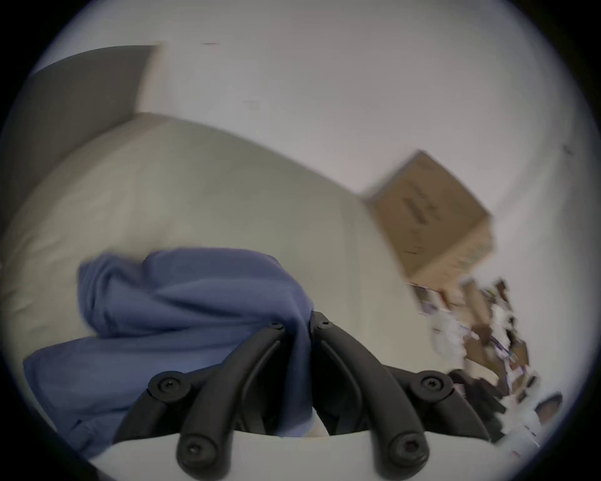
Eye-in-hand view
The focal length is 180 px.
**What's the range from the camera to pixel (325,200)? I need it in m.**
about 0.769 m

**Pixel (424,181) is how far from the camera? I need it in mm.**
about 753 mm

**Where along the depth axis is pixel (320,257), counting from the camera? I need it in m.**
about 0.502 m

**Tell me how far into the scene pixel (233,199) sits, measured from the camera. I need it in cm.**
about 45.6 cm

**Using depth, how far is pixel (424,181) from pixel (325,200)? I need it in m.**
about 0.555 m

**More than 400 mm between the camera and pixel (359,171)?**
yes

